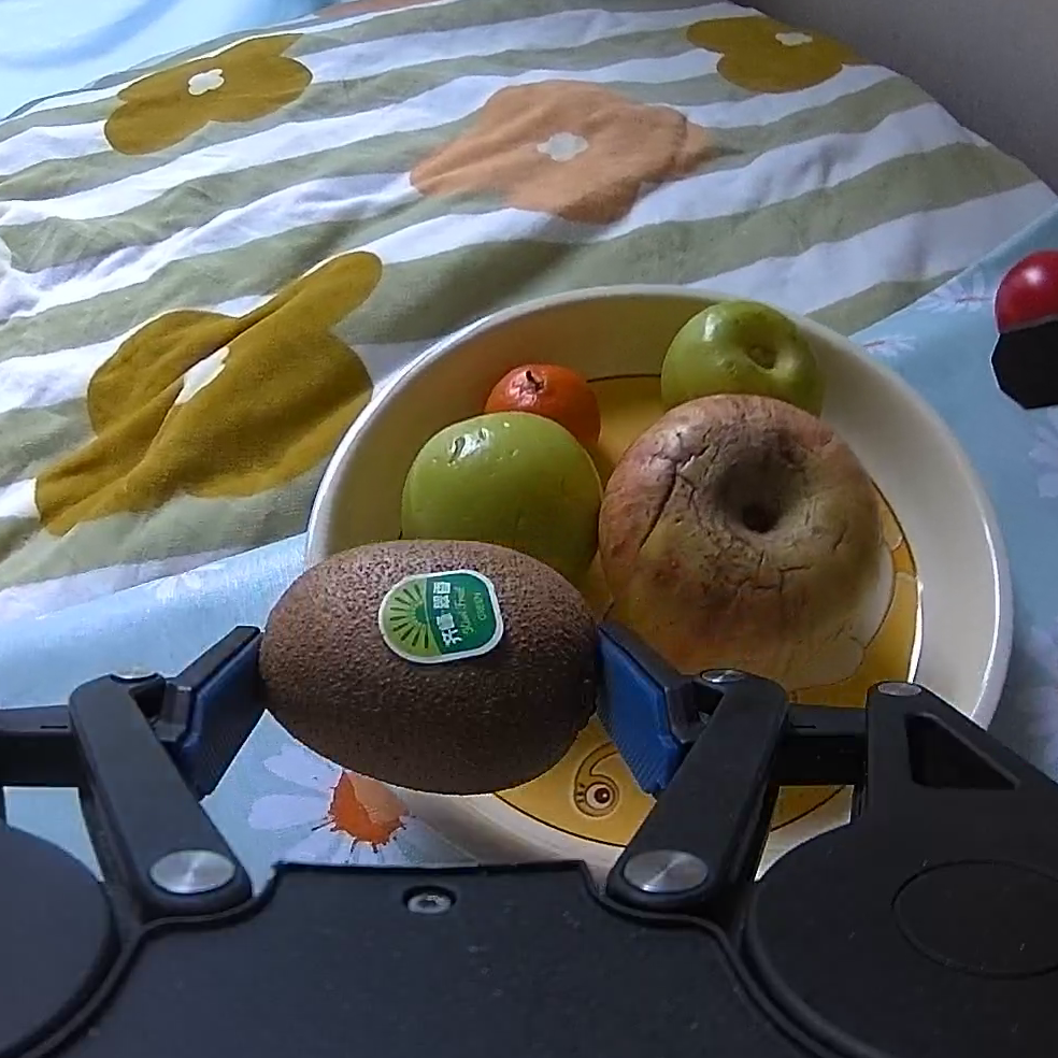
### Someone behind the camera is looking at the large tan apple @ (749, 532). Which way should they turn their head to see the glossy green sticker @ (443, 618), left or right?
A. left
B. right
A. left

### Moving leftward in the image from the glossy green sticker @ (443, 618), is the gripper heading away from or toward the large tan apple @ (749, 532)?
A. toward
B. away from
B. away from

